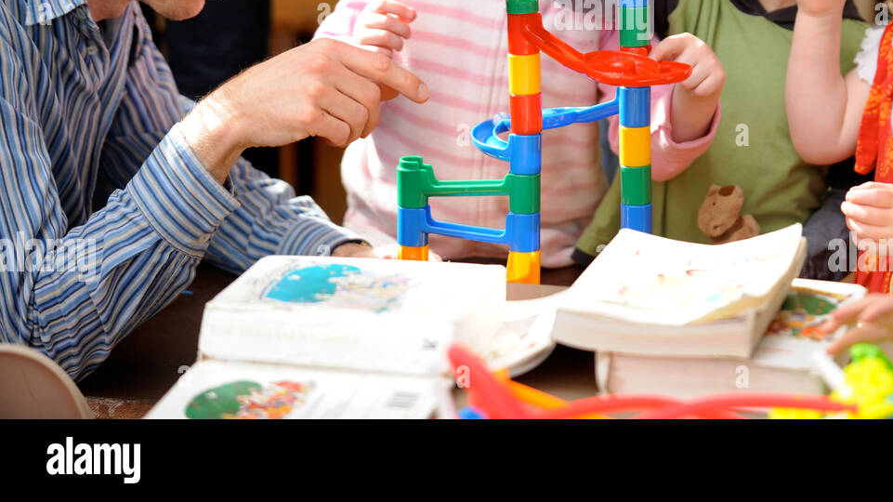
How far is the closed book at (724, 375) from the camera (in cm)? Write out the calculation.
Edge pixels: (597, 387), (861, 289)
Actual size ≈ 22.9 cm
Size in the image = √((861 − 597)² + (387 − 289)²) = 282 px
Focal length ≈ 3310 px
Distance from the camera = focal length × actual size ÷ size in the image = 3310 × 22.9 ÷ 282 = 268.8 cm
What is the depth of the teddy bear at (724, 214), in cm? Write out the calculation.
Edge pixels: (696, 222), (758, 223)
Actual size ≈ 6.1 cm
Size in the image = √((758 − 696)² + (223 − 222)²) = 62 px
Distance from the camera = focal length × actual size ÷ size in the image = 3310 × 6.1 ÷ 62 = 325.7 cm
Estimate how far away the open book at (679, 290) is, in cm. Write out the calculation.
Edge pixels: (563, 295), (786, 294)
Actual size ≈ 18.4 cm
Size in the image = √((786 − 563)² + (295 − 294)²) = 223 px
Distance from the camera = focal length × actual size ÷ size in the image = 3310 × 18.4 ÷ 223 = 273.1 cm
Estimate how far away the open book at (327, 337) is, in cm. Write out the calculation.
Edge pixels: (148, 417), (502, 269)
Actual size ≈ 31.6 cm
Size in the image = √((502 − 148)² + (417 − 269)²) = 384 px
Distance from the camera = focal length × actual size ÷ size in the image = 3310 × 31.6 ÷ 384 = 272.4 cm
